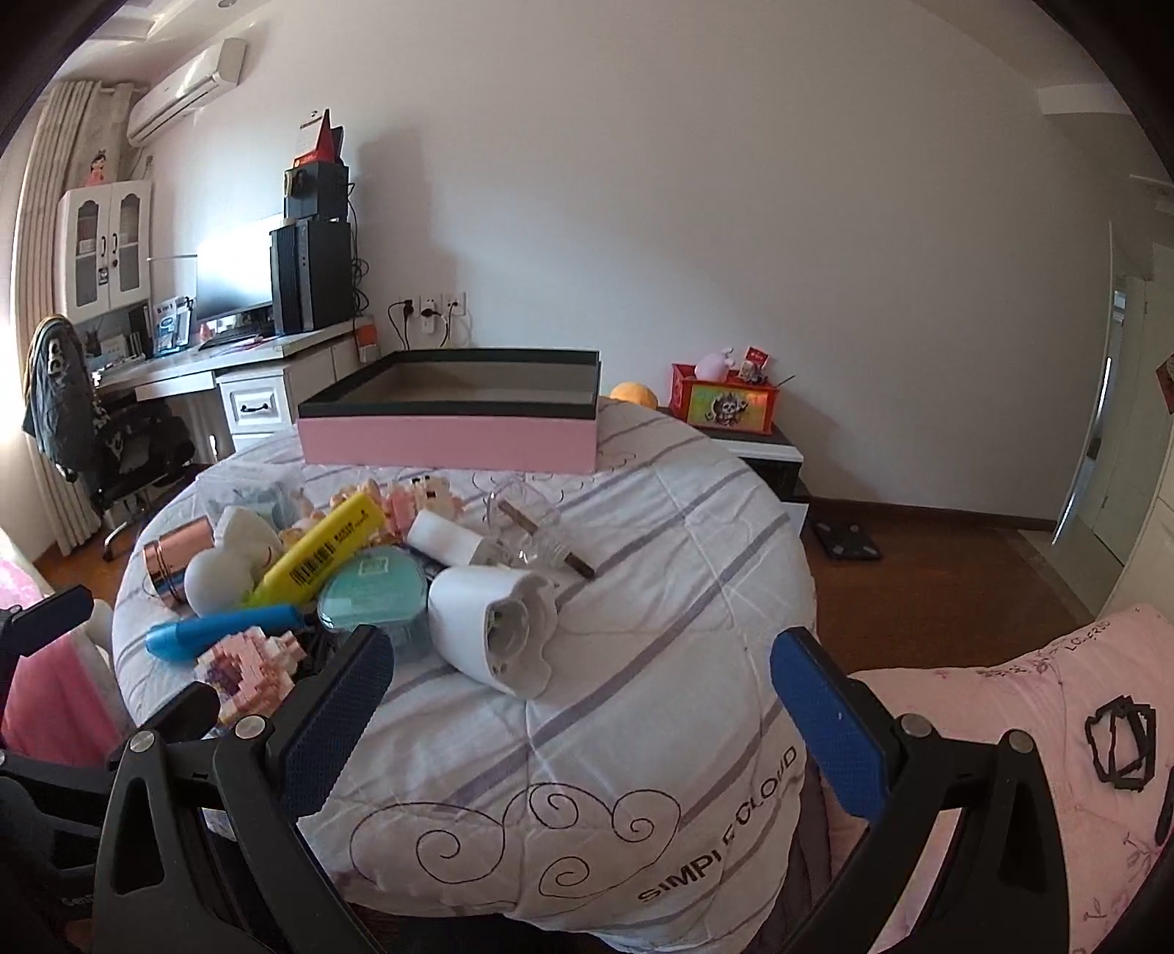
Please work out how wide the clutter at (499, 641) is. [millimetres] Digits only. 55
Tell me the distance from the viewpoint to the box at (458, 409). [millimetres] Digits only. 353
Give me the depth of the clutter at (499, 641). [millimetres] Digits only. 192
